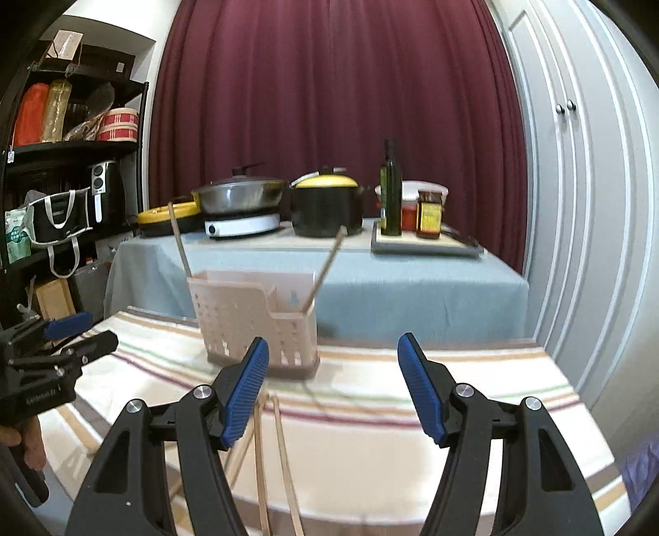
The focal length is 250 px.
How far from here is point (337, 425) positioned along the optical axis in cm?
26.0

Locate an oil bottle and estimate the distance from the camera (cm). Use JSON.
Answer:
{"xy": [391, 189], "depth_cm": 60.9}

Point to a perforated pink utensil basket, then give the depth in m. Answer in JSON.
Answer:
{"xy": [246, 321], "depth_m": 0.317}

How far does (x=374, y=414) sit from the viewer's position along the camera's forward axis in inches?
10.75

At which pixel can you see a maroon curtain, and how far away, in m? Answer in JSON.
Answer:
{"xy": [329, 82], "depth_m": 0.823}

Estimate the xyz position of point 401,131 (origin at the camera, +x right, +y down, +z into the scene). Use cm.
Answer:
(27.4, -58.6, 86.3)

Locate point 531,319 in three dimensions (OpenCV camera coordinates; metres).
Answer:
(0.802, 0.166, 0.783)

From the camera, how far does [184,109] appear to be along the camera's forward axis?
911 mm

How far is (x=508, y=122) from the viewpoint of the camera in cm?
61.4

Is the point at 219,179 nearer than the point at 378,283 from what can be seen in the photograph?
No

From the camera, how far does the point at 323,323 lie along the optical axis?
1.828 ft

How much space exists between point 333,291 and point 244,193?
0.379 m

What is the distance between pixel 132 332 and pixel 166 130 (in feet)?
3.584

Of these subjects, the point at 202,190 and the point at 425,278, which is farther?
the point at 202,190

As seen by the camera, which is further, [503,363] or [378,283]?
[378,283]

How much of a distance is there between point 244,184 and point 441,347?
2.039 feet

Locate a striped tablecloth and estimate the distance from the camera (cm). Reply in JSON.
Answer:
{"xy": [474, 371], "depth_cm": 33.0}

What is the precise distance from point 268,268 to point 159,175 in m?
0.995

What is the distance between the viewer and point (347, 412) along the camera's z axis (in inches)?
11.03

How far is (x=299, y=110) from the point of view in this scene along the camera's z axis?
0.918m

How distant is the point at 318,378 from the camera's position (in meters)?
0.344

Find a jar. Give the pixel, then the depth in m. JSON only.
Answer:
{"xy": [428, 214], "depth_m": 0.592}
